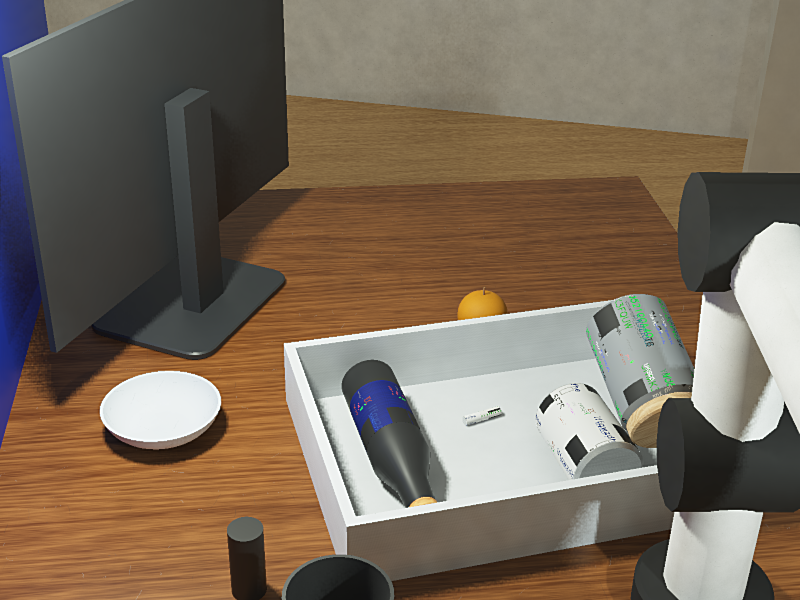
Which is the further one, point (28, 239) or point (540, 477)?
point (28, 239)

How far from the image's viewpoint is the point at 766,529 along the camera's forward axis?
3.708ft

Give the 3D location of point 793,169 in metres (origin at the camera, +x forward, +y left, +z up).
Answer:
(3.123, -1.056, 0.350)

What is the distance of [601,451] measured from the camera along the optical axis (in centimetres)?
111.6

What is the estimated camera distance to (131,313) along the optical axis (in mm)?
1432

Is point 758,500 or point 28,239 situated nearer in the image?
point 758,500

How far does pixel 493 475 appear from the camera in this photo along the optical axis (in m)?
1.189

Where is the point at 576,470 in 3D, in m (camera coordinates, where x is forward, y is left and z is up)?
(1.124, -0.170, -0.165)

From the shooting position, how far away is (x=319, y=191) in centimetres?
176.0

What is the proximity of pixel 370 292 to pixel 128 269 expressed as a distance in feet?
1.087

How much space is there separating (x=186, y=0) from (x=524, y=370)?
0.569m

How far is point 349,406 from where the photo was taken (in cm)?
123.5

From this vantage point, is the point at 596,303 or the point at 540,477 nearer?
the point at 540,477

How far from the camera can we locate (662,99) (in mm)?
3661

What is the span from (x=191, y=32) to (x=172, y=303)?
13.30 inches

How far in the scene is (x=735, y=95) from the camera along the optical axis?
360.6cm

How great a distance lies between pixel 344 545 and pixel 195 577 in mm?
144
